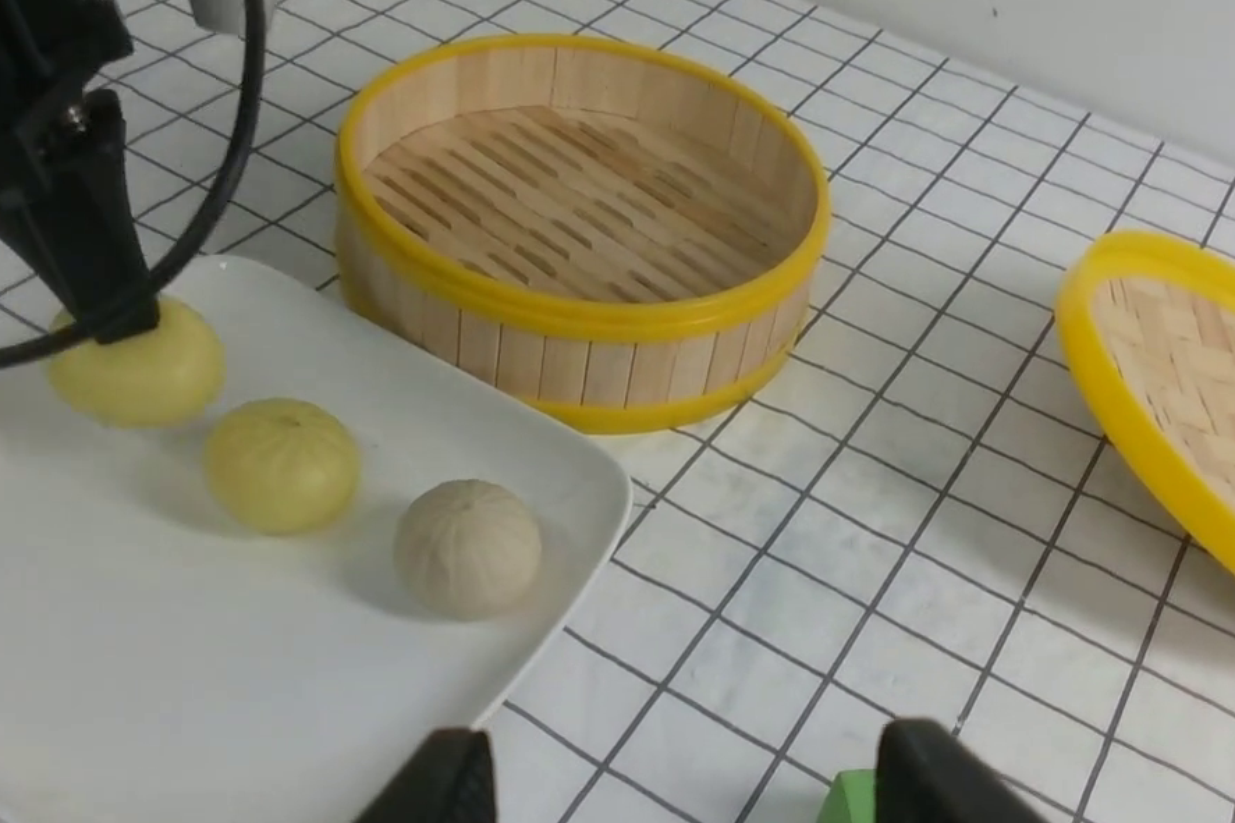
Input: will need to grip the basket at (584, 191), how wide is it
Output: That'd be about 22.5 cm.
